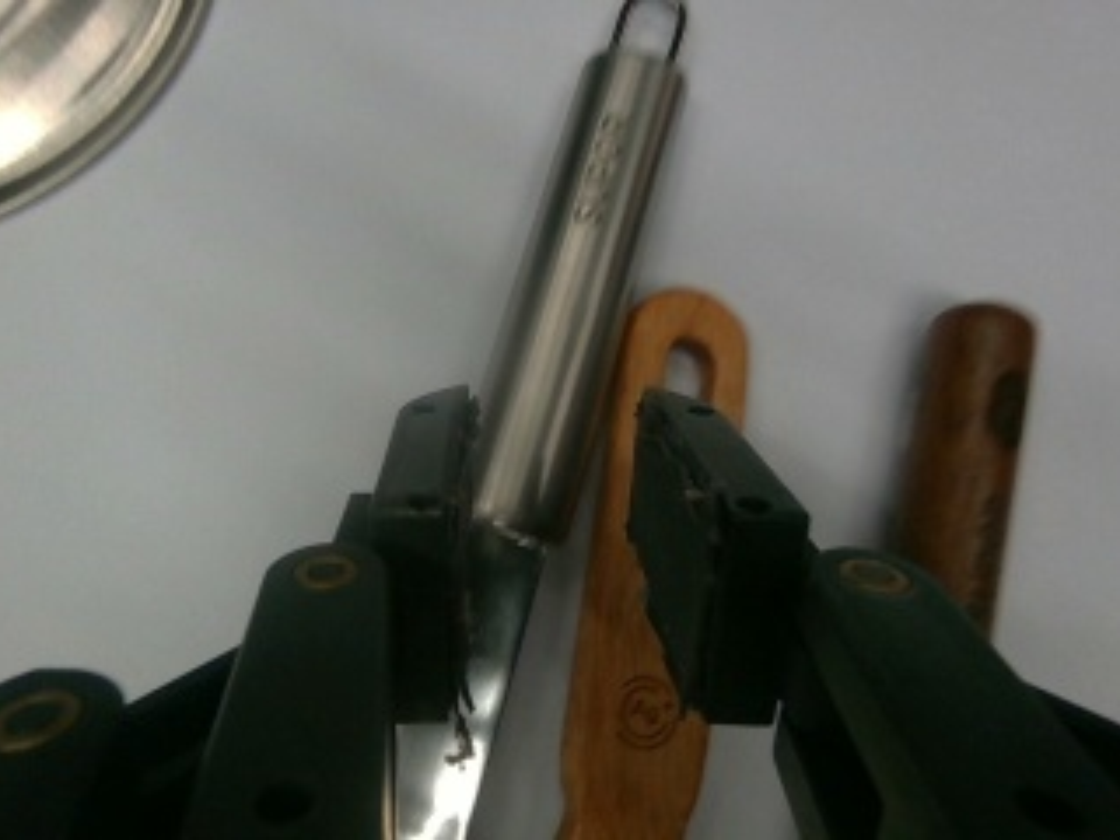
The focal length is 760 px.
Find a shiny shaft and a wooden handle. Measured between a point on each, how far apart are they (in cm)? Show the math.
Shiny shaft: pixel (575, 285), depth ≈ 14.1 cm
Wooden handle: pixel (981, 334), depth ≈ 13.6 cm
Gap across the image ≈ 7.3 cm
Depth gap = 14.1 − 13.6 = 0.5 cm
Total distance = √(gap across the image² + depth gap²) = √(7.3² + 0.5²) = 7.3 cm
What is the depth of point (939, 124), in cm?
16.3
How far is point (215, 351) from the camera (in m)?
0.153
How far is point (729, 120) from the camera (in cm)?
16.3
